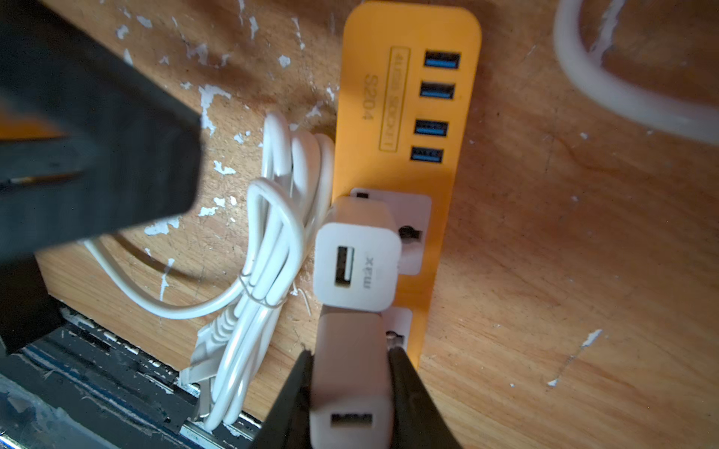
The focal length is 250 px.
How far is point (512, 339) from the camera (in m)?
0.14
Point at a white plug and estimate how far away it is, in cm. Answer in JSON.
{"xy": [358, 247], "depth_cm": 8.0}
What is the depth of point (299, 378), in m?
0.08
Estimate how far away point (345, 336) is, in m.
0.08
